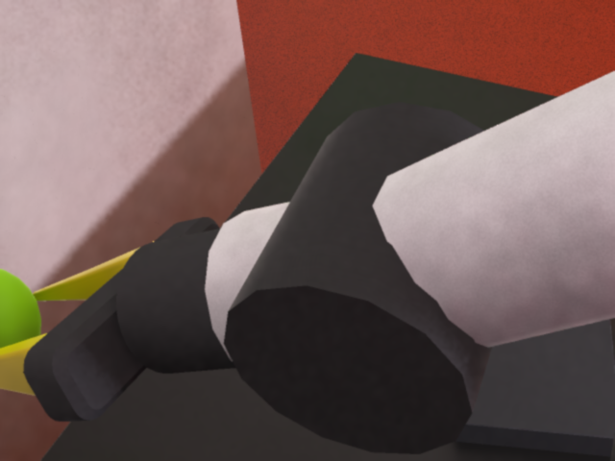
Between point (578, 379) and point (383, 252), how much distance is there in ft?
1.204

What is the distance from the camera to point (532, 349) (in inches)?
26.15

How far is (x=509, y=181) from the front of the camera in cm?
29.5

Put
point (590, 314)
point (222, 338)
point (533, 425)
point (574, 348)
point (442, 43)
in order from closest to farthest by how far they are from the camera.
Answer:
point (590, 314) → point (222, 338) → point (533, 425) → point (574, 348) → point (442, 43)

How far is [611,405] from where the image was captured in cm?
62.5

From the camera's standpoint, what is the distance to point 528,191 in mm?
288

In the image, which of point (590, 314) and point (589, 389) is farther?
point (589, 389)

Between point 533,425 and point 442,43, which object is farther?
point 442,43

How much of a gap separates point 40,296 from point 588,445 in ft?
1.264

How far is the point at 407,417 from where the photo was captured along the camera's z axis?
358 millimetres

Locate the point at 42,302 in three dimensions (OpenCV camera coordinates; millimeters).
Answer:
(-259, 70, 868)

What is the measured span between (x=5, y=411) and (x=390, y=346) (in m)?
0.638

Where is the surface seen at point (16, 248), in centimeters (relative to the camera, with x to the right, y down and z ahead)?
(-26.5, 1.6, 81.1)

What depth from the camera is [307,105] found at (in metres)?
2.047

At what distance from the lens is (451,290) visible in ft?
1.049

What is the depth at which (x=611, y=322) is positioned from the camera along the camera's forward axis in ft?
2.321

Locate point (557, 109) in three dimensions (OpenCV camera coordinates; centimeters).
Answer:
(8.3, -4.0, 29.5)

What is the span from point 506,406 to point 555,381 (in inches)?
1.69

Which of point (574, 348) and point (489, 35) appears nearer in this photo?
point (574, 348)

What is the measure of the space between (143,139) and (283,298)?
650 mm

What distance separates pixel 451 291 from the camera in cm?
32.0

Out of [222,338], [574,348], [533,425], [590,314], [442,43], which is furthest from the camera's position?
[442,43]
